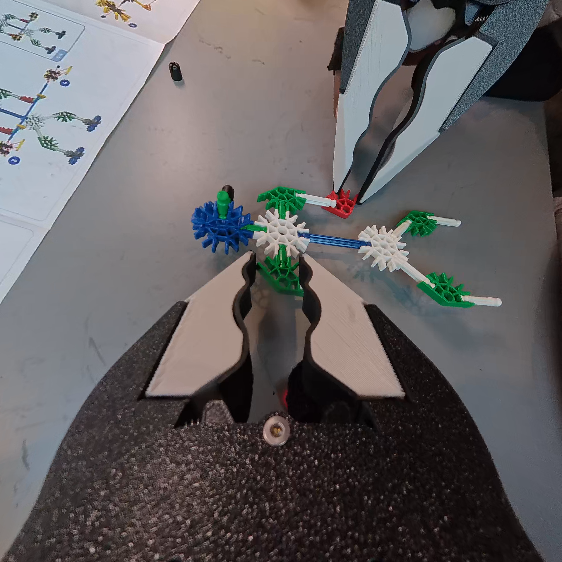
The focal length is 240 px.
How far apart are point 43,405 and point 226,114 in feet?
0.789

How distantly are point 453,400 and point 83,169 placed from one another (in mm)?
245

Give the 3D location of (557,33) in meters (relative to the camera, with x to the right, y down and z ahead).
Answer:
(0.324, -0.290, 0.277)

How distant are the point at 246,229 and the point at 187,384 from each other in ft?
0.342

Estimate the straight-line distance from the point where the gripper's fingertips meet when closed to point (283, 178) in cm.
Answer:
8.2

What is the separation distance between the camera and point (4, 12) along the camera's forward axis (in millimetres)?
194

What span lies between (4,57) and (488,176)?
0.426 metres

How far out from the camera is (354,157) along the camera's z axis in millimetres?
212

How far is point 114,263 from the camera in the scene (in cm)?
15.7

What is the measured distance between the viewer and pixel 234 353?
0.074 meters

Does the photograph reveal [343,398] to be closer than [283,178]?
Yes

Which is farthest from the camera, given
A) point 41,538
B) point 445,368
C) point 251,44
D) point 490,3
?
point 251,44

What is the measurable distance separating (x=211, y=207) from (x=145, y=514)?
0.137m

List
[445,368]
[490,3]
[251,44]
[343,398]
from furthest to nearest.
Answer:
1. [251,44]
2. [445,368]
3. [490,3]
4. [343,398]

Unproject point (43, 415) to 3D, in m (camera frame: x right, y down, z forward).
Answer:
(-0.131, 0.074, 0.131)

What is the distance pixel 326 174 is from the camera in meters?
0.203

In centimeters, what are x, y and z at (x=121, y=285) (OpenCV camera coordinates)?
(-10.5, 0.3, 15.5)

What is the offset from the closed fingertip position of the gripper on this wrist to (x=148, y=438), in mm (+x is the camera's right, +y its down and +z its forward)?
(-30, 51, -99)

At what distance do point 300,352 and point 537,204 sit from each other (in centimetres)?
27.5

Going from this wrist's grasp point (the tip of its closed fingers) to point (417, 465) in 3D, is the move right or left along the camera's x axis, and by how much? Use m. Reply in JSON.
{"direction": "right", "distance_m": 0.027}

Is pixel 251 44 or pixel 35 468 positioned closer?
pixel 35 468

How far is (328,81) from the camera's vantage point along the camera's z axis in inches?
9.09

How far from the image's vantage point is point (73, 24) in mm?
201

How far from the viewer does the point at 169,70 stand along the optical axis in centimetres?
20.6

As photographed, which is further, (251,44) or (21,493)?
(251,44)

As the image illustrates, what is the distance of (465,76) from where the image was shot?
0.134 m

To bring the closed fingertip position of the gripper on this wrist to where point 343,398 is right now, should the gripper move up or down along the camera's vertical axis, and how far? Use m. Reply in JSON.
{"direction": "down", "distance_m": 0.047}
